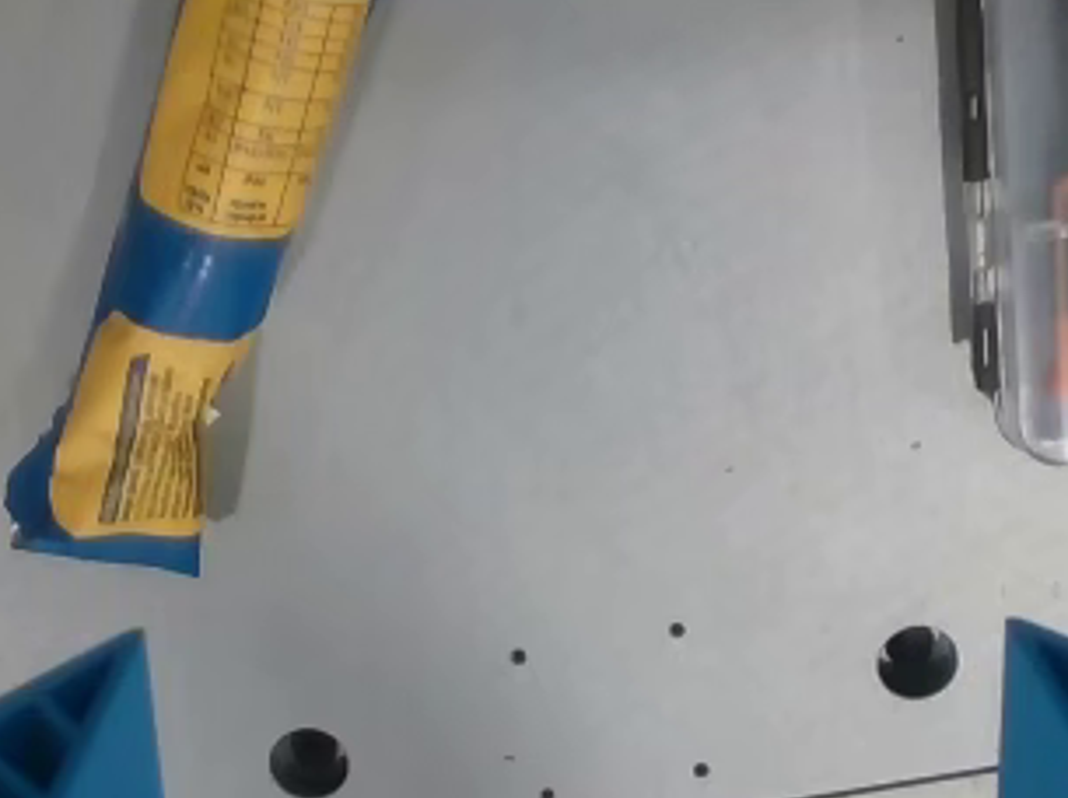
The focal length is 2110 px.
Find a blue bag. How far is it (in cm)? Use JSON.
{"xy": [225, 173], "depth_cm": 39.5}
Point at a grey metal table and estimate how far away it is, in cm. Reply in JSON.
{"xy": [621, 320], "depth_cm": 44.6}
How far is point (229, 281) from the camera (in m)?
0.406
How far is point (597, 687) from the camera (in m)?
0.484
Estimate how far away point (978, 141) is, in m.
0.422
